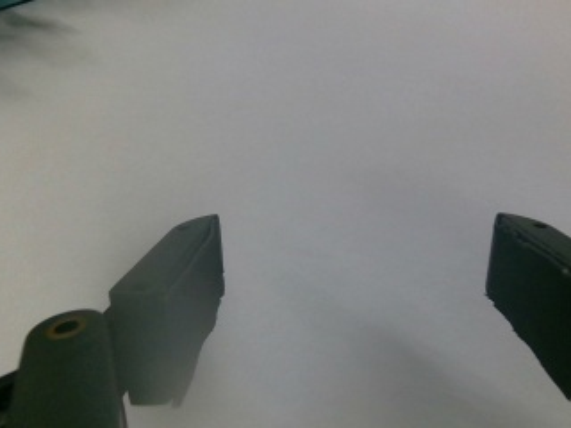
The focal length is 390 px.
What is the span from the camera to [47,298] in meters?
0.168

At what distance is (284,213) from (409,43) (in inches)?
6.47

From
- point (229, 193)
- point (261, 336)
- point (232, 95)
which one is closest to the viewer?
point (261, 336)

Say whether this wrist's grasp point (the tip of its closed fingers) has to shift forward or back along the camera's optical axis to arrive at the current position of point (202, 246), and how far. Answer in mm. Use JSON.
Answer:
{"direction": "back", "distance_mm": 25}

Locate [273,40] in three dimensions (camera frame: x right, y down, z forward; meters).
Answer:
(-0.008, -0.126, 0.281)

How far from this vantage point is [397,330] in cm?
13.9

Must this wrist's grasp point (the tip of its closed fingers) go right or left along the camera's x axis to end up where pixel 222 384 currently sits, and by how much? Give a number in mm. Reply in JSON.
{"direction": "left", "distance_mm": 41}

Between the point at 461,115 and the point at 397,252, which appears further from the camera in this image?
the point at 461,115

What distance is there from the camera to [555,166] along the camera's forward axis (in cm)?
17.7

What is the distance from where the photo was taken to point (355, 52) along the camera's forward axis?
10.17 inches

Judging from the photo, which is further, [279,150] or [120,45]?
[120,45]

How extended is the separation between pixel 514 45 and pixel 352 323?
22.3cm

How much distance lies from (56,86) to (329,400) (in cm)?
26.7

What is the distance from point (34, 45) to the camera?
0.315 m

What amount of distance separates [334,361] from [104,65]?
261mm

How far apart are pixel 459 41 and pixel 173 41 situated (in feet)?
0.674

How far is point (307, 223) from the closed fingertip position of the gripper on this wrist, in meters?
0.064

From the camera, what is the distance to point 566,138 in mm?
187

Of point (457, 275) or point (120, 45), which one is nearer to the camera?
point (457, 275)

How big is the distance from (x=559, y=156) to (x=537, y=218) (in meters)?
0.045

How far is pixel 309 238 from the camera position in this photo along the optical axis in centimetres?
16.9

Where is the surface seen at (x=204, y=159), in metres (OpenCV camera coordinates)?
(-0.042, -0.029, 0.210)

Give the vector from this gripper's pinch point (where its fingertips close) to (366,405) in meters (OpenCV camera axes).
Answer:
(0.008, 0.057, 0.014)

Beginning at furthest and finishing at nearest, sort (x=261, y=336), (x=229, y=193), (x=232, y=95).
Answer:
(x=232, y=95)
(x=229, y=193)
(x=261, y=336)

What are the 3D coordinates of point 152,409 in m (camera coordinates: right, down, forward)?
(-0.044, 0.065, 0.132)

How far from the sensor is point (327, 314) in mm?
147

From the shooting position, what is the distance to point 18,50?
312 mm
